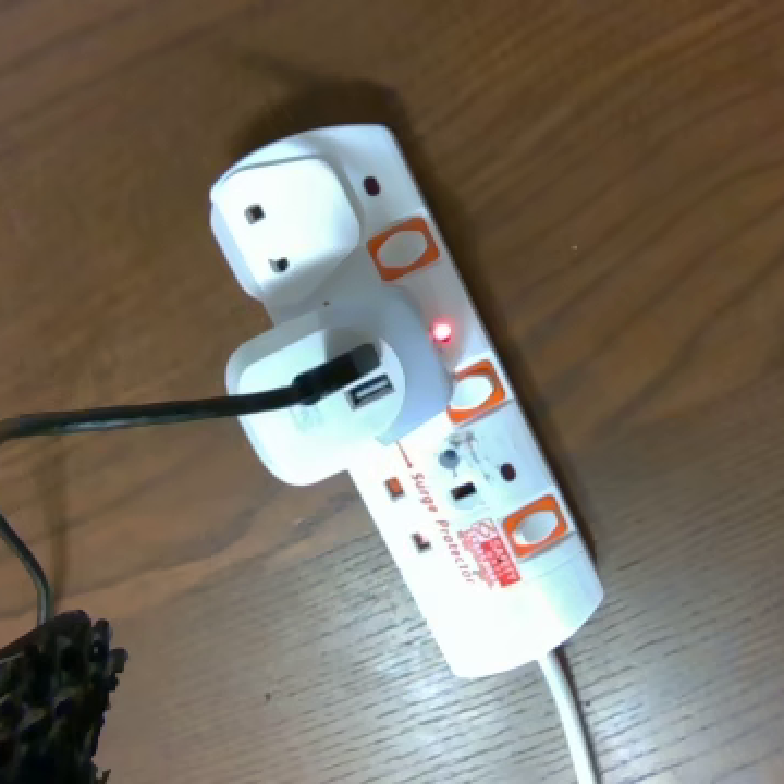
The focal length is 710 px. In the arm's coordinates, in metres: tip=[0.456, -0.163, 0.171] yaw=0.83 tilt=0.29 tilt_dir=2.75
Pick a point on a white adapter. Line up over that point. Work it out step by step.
White adapter: pixel (323, 227)
Going straight down, the gripper lands at: (479, 419)
Offset right in the image ≈ -0.053 m
Offset up in the image ≈ 0.065 m
Image right, in the arm's axes = (cos(yaw), sin(yaw)) = (cos(0.83), sin(0.83)) = (0.675, 0.738)
Image up, in the arm's axes = (-sin(yaw), cos(yaw)) = (-0.738, 0.675)
Move = offset right × image right + offset up × image up = -0.053 × (0.675, 0.738) + 0.065 × (-0.738, 0.675) = (-0.084, 0.005) m
New position = tip + move = (0.456, -0.163) + (-0.084, 0.005) = (0.372, -0.158) m
Distance to move = √((-0.084)² + 0.005²) = 0.084 m
Lined up before the move (within 0.02 m)? 0.084 ≥ 0.02, so no
